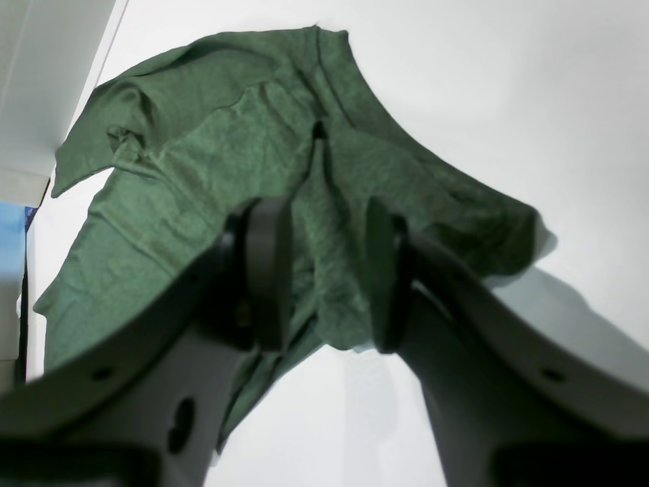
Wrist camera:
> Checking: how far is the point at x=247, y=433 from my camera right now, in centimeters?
23.1
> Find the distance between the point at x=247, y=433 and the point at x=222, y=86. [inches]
10.2
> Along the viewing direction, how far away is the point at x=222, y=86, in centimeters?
30.7
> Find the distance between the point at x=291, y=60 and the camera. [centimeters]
24.4
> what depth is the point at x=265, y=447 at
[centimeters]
22.0
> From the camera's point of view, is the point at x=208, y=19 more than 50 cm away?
No
